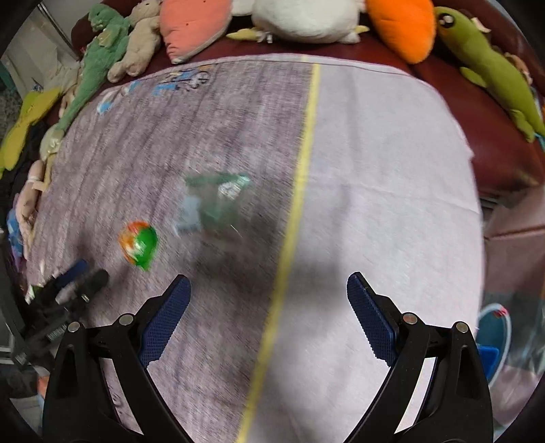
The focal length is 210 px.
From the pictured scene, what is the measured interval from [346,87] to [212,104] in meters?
0.200

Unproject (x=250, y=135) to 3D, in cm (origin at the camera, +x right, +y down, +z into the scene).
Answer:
(-2.3, -10.3, 24.2)

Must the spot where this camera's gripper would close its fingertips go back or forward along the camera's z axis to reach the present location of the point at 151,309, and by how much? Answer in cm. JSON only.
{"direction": "back", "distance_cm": 5.5}

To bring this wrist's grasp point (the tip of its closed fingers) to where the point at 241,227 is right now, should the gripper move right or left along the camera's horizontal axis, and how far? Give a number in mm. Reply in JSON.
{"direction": "left", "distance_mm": 30}

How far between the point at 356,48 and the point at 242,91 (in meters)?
0.366

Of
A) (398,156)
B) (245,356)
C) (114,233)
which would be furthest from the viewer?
(114,233)

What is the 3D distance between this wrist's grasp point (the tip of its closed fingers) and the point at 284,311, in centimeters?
7.4

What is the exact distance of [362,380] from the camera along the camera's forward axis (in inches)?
5.78

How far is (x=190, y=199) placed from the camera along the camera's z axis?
18.3cm

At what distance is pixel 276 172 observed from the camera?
0.731 ft

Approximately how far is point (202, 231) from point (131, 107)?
0.330m

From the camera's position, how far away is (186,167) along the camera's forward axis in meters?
0.242

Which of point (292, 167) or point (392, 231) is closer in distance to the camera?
point (392, 231)

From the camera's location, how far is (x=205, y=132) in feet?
0.842

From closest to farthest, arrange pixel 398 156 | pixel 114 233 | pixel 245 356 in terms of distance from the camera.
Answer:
pixel 245 356 < pixel 398 156 < pixel 114 233

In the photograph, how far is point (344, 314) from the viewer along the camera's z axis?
17.2cm

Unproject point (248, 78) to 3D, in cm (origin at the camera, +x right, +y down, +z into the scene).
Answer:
(-3.4, -22.6, 28.0)

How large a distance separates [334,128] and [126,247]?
11.21 inches

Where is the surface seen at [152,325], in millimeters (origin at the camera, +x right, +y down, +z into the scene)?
(-47, 43, 67)

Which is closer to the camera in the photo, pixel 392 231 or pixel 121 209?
pixel 392 231

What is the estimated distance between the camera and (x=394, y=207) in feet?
0.632

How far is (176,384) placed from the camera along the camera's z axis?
165 millimetres

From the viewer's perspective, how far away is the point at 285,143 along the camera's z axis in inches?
9.13

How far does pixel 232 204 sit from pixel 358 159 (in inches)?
5.87

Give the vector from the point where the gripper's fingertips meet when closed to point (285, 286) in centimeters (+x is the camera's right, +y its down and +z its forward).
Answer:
(1.3, 2.6, 6.0)

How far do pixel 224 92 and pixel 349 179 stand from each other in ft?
0.743

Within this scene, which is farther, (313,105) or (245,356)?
(313,105)
